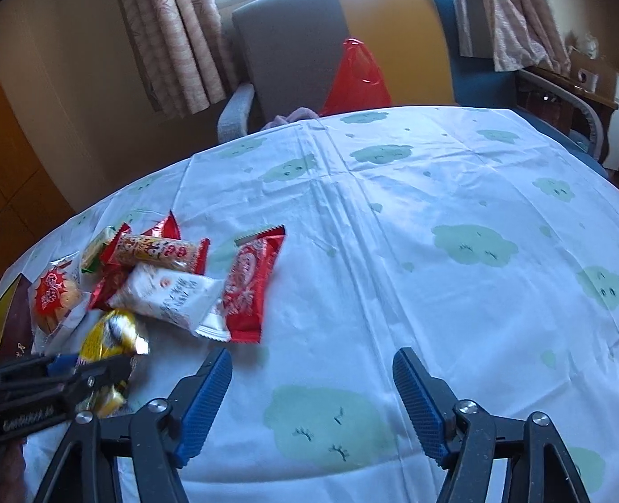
- In this photo, does the red plastic bag at x=359, y=77 lie less than 1000 millimetres from the point the shot was taken from? Yes or no?
= yes
- Which is the closer of the two, the chair at x=296, y=50 or the surface at x=228, y=155?
= surface at x=228, y=155
- Please give distance of the red plastic bag at x=359, y=77 from the chair at x=296, y=50. Give it in mm. Leave out the unit.
= 426
